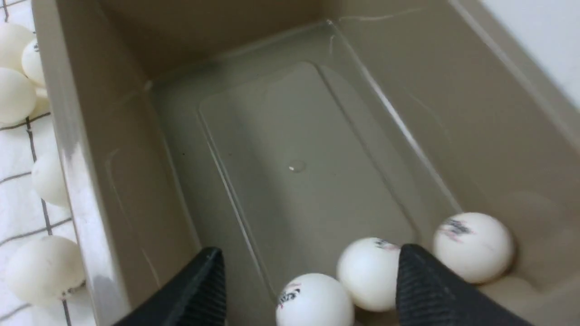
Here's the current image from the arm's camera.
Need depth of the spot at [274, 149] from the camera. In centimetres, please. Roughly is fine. 29cm
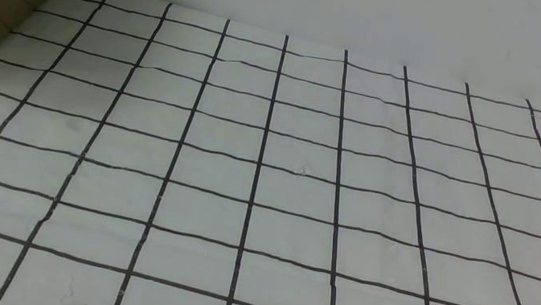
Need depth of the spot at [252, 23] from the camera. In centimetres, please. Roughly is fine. 60cm
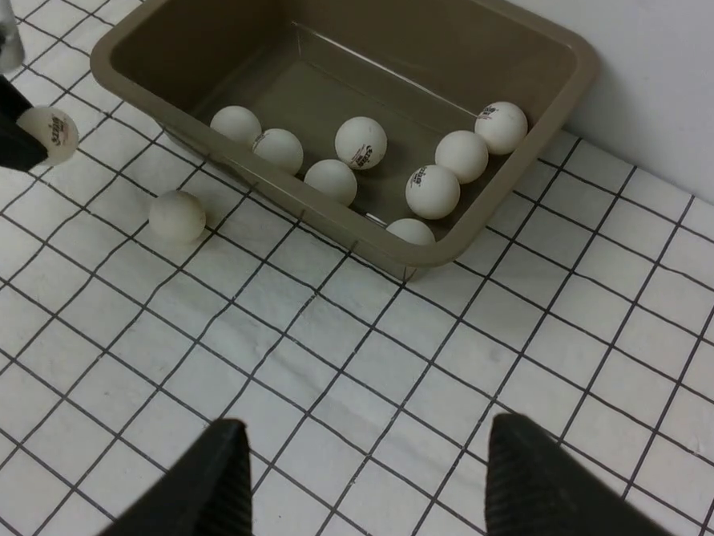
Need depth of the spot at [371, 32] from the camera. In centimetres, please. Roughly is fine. 62cm
